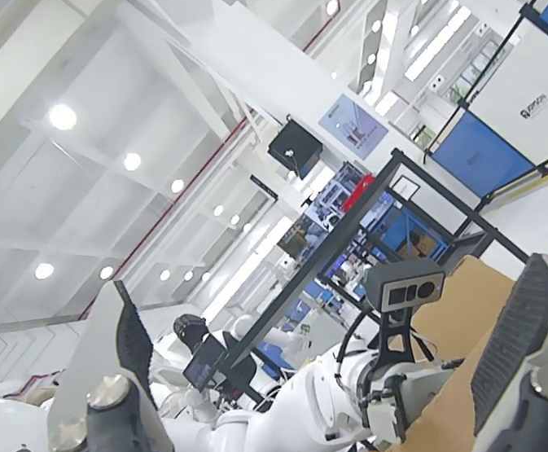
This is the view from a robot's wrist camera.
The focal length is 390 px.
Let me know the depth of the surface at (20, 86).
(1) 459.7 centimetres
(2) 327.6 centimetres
1

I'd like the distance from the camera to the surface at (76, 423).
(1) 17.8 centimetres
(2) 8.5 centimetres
2

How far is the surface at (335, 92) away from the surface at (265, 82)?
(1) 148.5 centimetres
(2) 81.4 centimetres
2

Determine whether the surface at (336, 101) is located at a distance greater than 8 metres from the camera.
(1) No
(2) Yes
1

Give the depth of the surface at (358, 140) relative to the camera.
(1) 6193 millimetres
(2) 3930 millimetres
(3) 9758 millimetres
2

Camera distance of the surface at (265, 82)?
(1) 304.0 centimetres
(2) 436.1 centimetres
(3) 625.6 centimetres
2

